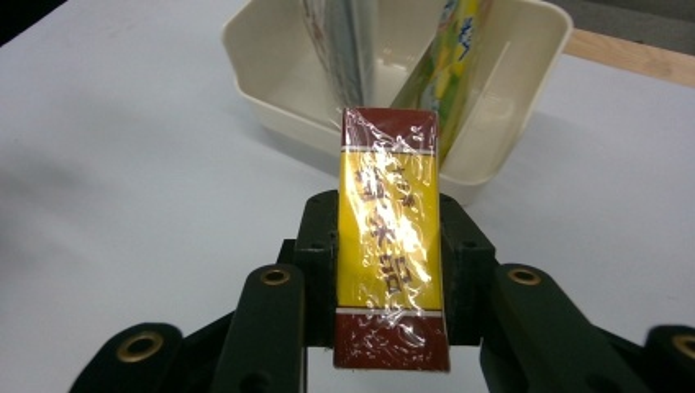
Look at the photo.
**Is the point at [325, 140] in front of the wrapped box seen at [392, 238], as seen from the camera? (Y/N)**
N

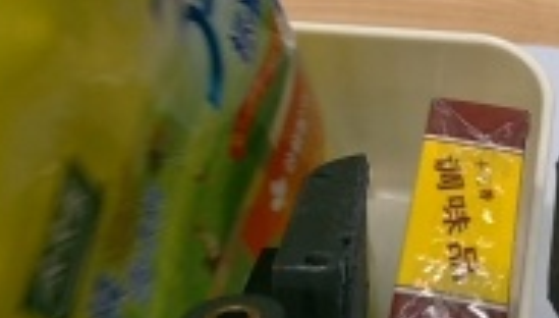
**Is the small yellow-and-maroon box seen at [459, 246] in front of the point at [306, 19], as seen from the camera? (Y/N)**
Y

